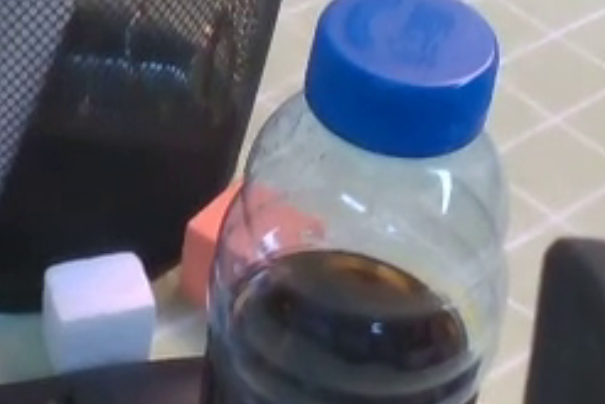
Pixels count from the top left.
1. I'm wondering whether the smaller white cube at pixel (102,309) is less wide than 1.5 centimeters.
no
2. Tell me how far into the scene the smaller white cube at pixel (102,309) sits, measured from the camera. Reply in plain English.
I'd estimate 48.6 centimeters.
